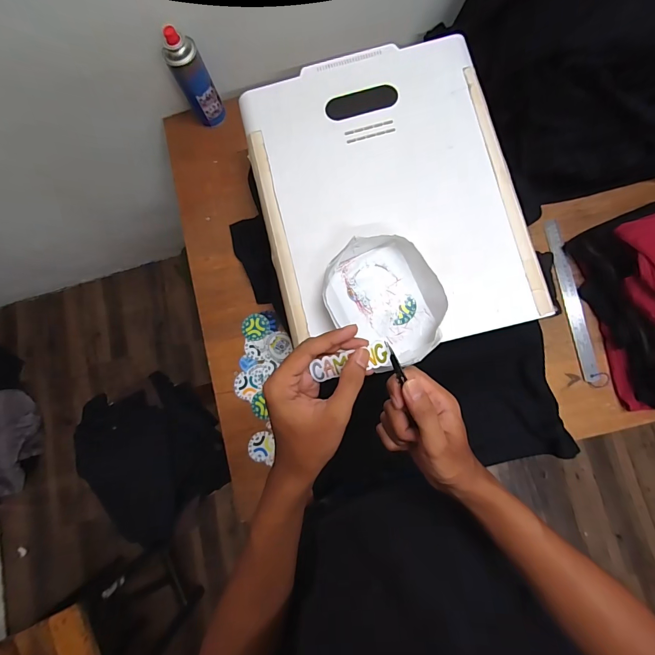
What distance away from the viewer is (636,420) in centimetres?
66.9

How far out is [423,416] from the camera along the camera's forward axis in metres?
0.320

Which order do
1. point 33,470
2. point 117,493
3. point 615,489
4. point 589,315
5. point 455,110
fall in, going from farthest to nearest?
point 33,470 → point 615,489 → point 117,493 → point 589,315 → point 455,110

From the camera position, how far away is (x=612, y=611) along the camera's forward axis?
12.51 inches

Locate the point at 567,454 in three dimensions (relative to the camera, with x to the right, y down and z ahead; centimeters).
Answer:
(43.1, 22.8, 63.9)

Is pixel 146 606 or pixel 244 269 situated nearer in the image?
pixel 244 269

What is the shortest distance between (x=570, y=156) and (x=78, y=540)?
201.2 centimetres

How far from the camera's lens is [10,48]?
1100 millimetres

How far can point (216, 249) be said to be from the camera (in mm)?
767

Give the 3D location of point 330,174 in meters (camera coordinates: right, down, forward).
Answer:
(0.005, -0.256, 0.595)

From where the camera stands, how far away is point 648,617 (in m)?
0.314

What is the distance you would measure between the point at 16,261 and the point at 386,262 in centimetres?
159.3

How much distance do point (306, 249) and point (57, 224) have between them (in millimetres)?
1400

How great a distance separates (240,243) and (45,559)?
65.11 inches

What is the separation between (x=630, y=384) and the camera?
657 millimetres

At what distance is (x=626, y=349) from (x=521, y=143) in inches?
16.80

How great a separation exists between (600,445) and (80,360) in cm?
221.4

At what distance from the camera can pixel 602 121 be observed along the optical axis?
589 mm

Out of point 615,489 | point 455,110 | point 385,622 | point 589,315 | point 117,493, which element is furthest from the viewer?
point 615,489

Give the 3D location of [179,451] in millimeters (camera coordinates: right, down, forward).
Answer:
(-365, 304, 873)

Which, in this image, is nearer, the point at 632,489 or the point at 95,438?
the point at 95,438

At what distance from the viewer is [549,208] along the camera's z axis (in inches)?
28.95

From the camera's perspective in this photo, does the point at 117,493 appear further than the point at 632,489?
No
